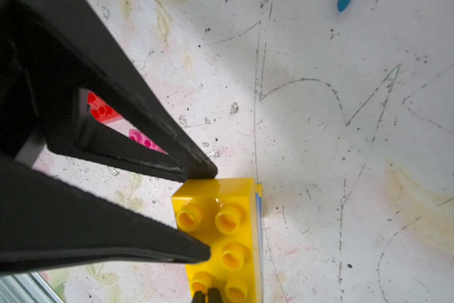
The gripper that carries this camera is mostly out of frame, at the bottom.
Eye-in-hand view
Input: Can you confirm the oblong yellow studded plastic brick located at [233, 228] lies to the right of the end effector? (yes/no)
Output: yes
